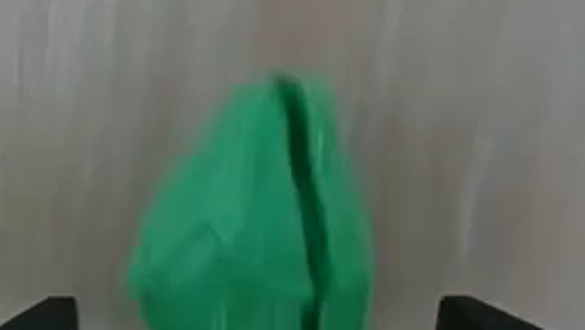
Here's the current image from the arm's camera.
depth of the spot at (x=161, y=143)
(in inches) Leave out the unit.

4.2

Judging from the image, how far is the spot at (x=493, y=281) from the spot at (x=154, y=322)? (in inches) Leave out the unit.

2.1

Please tell me the depth of the spot at (x=493, y=281) as seen from the camera. (in inches) Leave out the unit.

4.7

Camera distance of the spot at (x=68, y=297)? (in inches) Leave out the unit.

4.3

